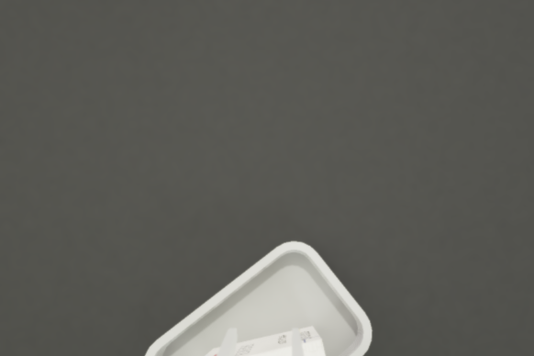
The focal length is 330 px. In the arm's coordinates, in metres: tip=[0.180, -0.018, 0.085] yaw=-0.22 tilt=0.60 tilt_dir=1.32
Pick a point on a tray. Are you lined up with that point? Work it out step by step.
Tray: at (257, 317)
Where the gripper would land if lowered vertically: (274, 310)
Error right in the image ≈ -0.011 m
Error up in the image ≈ -0.005 m
Image right, in the arm's axes = (cos(yaw), sin(yaw)) = (cos(-0.22), sin(-0.22)) = (0.976, -0.218)
Image up, in the arm's axes = (-sin(yaw), cos(yaw)) = (0.218, 0.976)
Move = error right × image right + error up × image up = -0.011 × (0.976, -0.218) + (-0.005) × (0.218, 0.976) = (-0.012, -0.002) m
New position = tip + move = (0.180, -0.018) + (-0.012, -0.002) = (0.168, -0.020) m
Distance to move = √((-0.012)² + (-0.002)²) = 0.012 m
Lined up (within 0.02 m)? 0.012 < 0.02, so yes
